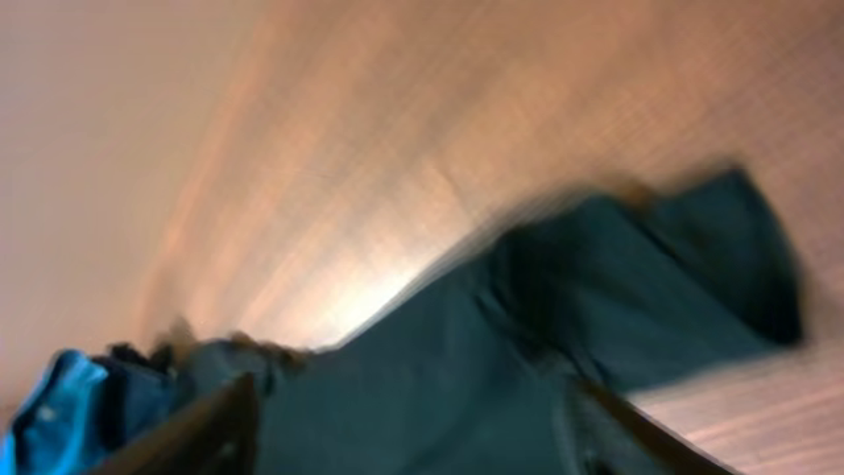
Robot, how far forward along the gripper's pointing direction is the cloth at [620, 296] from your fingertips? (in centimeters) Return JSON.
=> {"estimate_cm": 11.4}
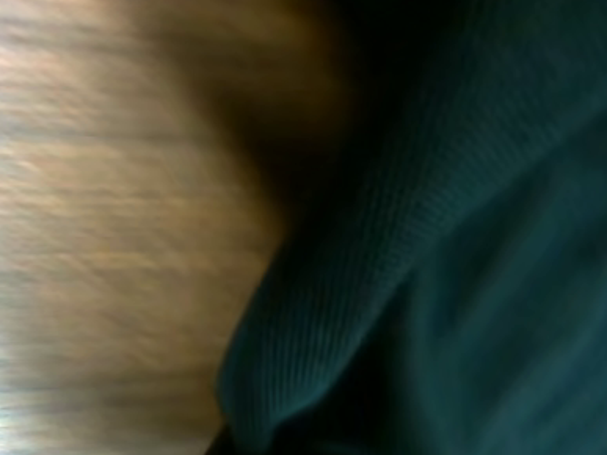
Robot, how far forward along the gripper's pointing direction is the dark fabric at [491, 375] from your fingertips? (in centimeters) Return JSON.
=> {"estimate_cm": 1.3}
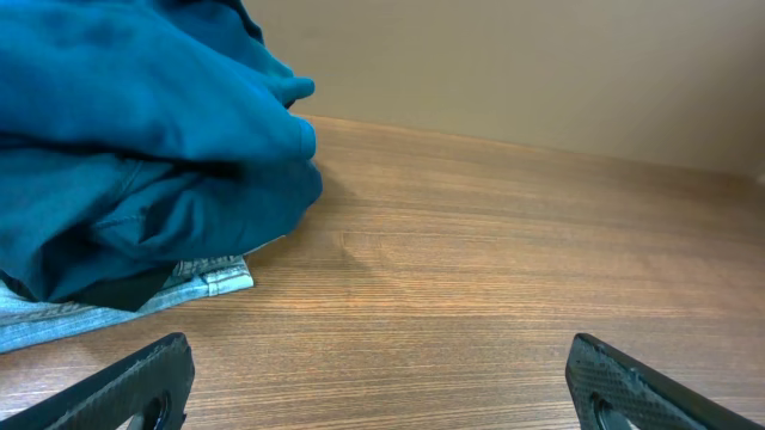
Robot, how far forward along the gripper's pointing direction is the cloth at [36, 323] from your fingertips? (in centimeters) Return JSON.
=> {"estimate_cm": 10.7}
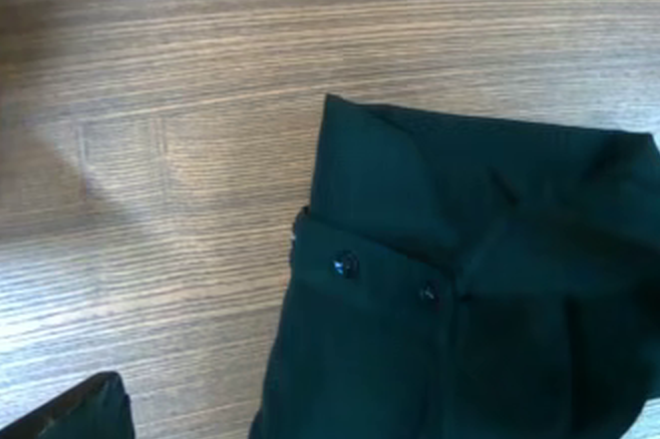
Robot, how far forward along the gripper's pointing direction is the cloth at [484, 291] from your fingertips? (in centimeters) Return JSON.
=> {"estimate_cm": 17.0}
